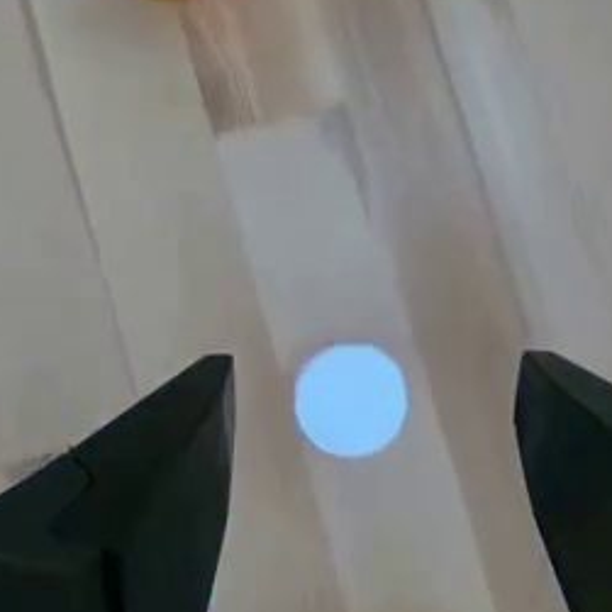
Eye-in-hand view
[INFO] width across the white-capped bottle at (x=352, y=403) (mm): 27
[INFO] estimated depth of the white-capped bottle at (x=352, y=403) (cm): 18.3
